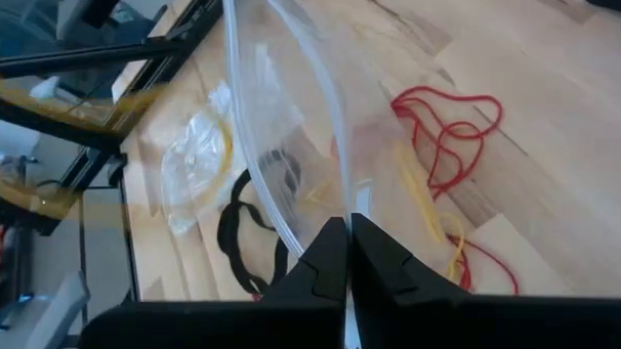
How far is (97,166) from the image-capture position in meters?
0.618

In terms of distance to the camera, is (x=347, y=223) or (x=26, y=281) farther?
(x=26, y=281)

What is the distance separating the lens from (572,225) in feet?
0.641

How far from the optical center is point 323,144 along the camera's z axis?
305 millimetres

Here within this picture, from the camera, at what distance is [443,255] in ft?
0.757

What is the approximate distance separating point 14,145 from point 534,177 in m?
4.445

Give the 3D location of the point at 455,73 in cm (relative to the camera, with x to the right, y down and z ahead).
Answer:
(11.6, -8.1, 26.5)

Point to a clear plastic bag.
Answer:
(280, 114)

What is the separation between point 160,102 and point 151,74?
57 mm

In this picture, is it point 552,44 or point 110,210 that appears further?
point 110,210

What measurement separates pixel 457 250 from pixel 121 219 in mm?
502

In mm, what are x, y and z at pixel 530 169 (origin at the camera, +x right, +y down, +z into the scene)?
(145, -3, 216)

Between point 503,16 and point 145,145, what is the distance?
0.520m

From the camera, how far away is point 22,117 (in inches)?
19.61

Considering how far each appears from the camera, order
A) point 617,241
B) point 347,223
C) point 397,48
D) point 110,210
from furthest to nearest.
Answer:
point 110,210 → point 397,48 → point 617,241 → point 347,223

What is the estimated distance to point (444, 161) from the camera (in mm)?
251

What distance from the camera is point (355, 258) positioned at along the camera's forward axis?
0.276ft

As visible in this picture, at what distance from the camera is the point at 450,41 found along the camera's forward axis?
27.4cm
